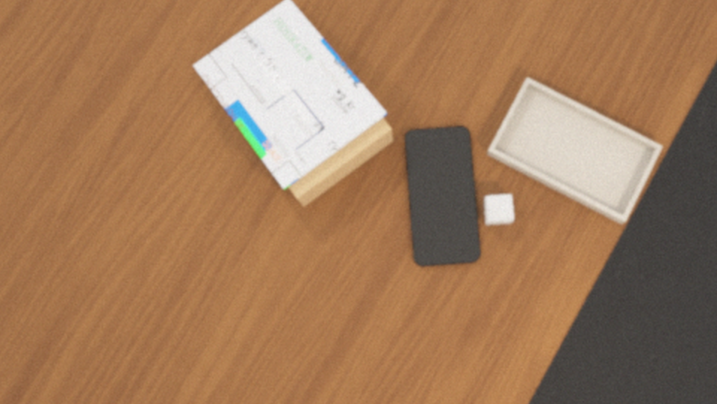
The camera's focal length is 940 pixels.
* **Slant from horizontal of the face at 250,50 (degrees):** 19
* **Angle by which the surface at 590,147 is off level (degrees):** 0
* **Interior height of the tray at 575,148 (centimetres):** 1.6
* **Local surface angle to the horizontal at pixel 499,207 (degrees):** 0
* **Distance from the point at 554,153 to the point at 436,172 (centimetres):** 13.6
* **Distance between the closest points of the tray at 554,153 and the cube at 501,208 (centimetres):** 3.3
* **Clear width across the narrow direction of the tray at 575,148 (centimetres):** 8.6
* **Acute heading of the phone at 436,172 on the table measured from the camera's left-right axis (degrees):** 86
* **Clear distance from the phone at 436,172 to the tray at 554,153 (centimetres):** 1.7
